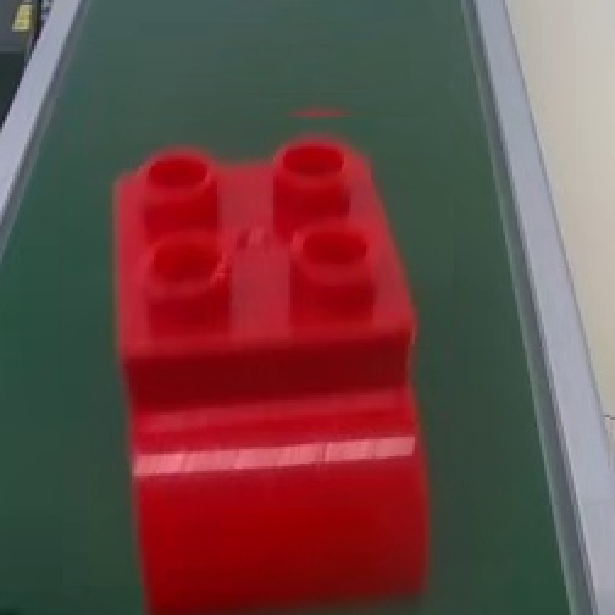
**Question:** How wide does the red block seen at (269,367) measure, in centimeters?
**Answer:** 3.3 centimeters

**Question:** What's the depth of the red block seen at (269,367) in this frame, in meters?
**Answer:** 0.111 meters

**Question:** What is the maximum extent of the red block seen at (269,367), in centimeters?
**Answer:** 6.1 centimeters

